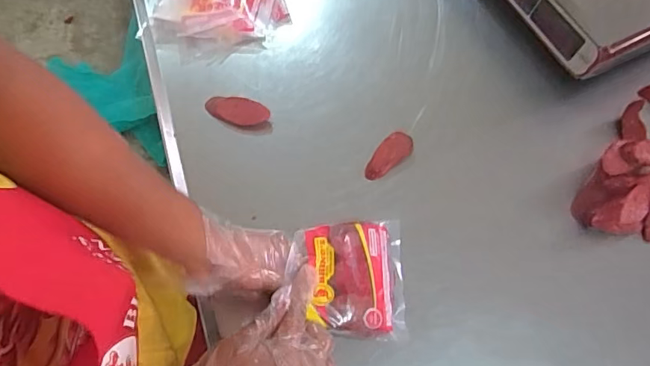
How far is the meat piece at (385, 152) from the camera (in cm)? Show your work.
Edge pixels: (364, 175), (411, 137)
Physical span ≈ 8.5 cm
Span in the image = sqrt((411 - 364)^2 + (175 - 137)^2) = 60 px
Focal length ≈ 480 px
Distance from the camera = focal length * physical span / span in the image = 480 * 8.5 / 60 = 68.0 cm
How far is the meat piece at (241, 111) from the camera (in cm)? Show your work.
Edge pixels: (205, 106), (270, 115)
Physical span ≈ 9.8 cm
Span in the image = sqrt((270 - 205)^2 + (115 - 106)^2) = 66 px
Distance from the camera = focal length * physical span / span in the image = 480 * 9.8 / 66 = 71.3 cm
